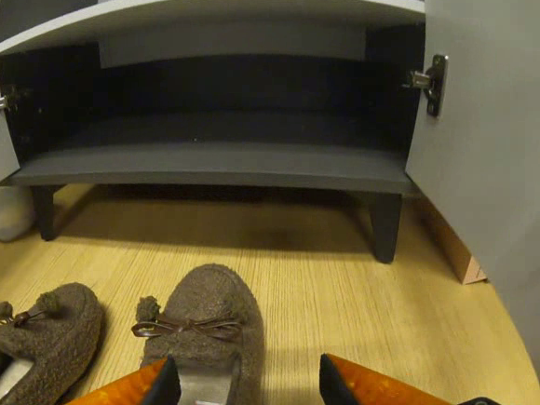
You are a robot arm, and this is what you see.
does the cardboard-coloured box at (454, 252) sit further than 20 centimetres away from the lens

yes

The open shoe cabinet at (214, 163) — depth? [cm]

28.3 centimetres

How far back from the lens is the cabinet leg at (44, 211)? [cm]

32.7 centimetres

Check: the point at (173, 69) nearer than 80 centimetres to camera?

yes

